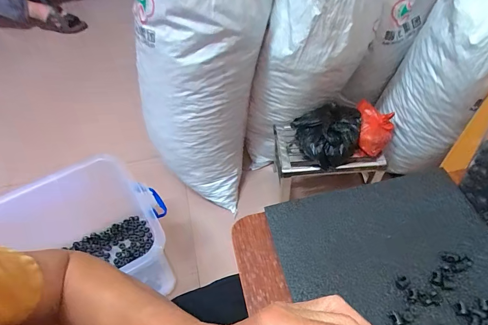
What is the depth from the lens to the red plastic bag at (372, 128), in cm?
89.5
